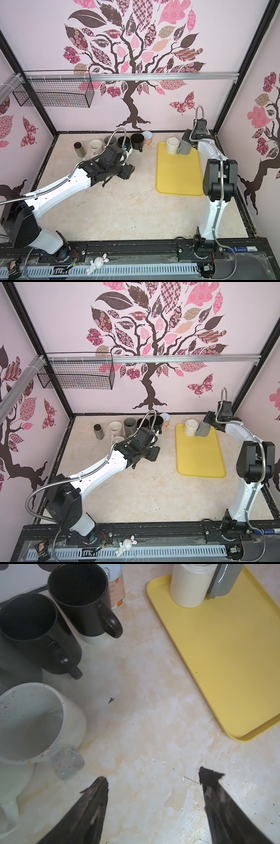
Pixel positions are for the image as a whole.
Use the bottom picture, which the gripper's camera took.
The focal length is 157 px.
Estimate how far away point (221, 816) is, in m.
0.076
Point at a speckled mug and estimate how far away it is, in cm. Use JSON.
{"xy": [72, 719], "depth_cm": 20.7}
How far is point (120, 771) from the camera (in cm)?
25.9
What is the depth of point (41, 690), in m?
0.208
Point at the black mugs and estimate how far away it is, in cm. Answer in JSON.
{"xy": [86, 616], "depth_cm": 24.3}
